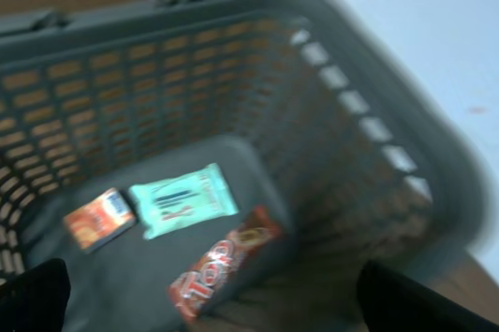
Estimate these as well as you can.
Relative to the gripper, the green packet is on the left.
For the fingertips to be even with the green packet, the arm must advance 29.3 cm.
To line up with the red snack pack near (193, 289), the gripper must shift left.
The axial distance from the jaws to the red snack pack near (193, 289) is 20.4 cm.
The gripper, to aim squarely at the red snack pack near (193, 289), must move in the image down.
